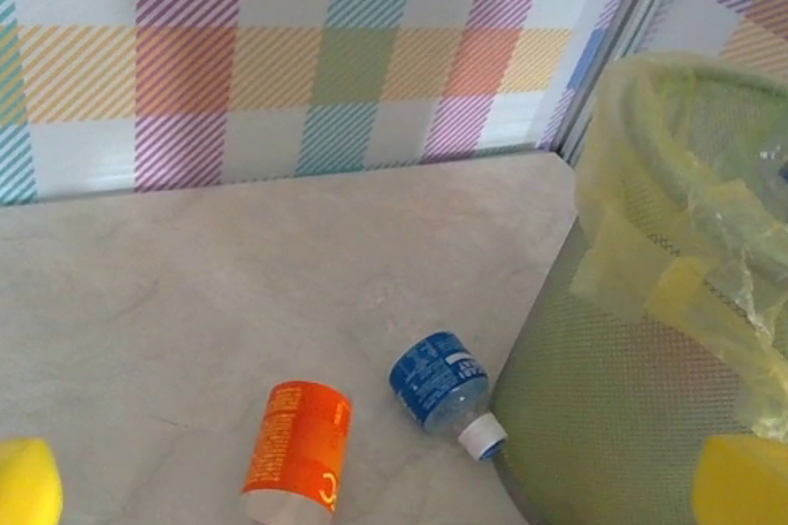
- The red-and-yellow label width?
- 5.4 cm
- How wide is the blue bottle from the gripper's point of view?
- 5.9 cm
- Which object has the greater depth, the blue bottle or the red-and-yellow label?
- the blue bottle
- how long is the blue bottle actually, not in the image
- 9.3 cm
